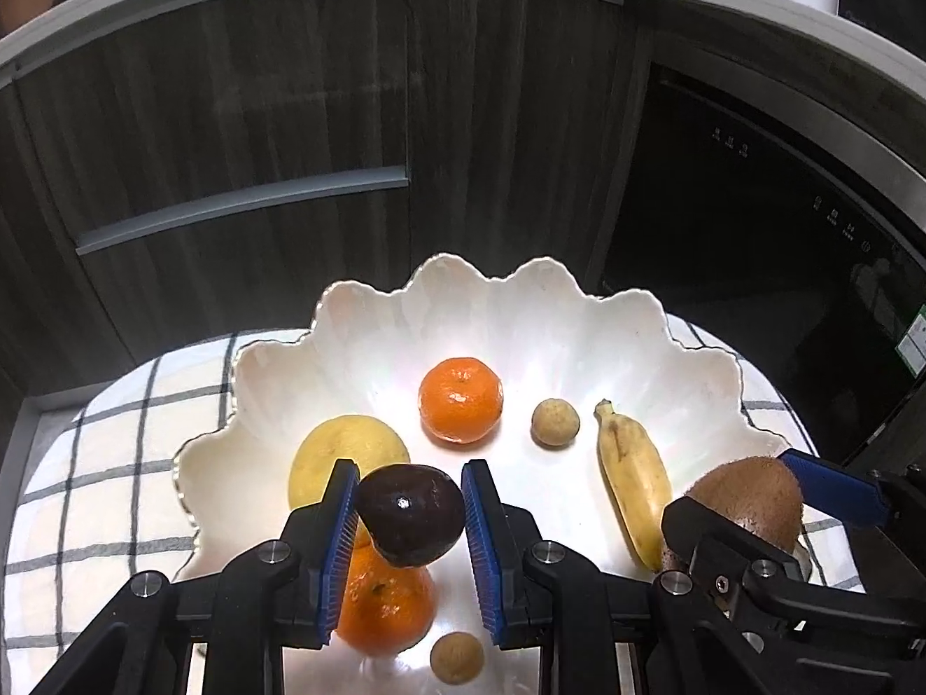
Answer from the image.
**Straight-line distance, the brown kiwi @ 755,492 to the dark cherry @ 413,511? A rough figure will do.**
approx. 11 centimeters

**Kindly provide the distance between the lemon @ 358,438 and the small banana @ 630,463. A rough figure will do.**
approx. 14 centimeters

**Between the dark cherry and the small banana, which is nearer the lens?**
the dark cherry

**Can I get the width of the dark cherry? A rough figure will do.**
approx. 3 centimeters

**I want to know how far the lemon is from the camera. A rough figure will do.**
approx. 18 centimeters

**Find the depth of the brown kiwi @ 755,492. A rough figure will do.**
approx. 10 centimeters

